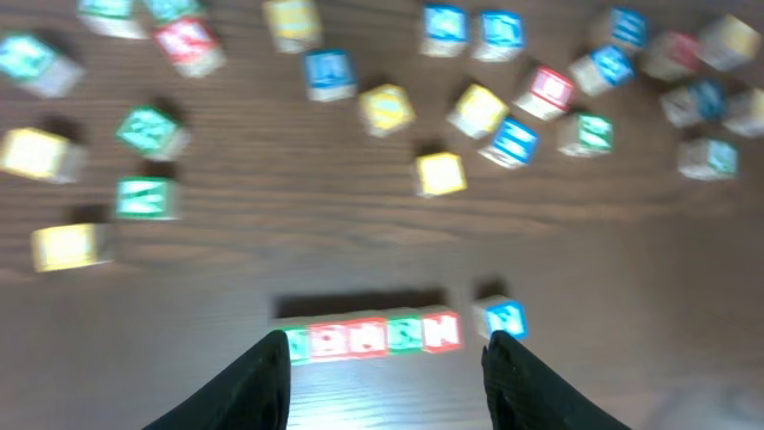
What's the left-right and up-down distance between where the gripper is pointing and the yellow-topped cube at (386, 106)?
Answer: Right: 0.1 centimetres, up: 1.1 centimetres.
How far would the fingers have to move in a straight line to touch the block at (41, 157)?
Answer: ~31.4 centimetres.
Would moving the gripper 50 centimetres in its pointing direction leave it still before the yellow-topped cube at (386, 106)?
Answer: No.
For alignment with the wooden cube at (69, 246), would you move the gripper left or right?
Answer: Left.
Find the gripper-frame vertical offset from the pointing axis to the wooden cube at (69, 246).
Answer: Down: 7.0 centimetres.
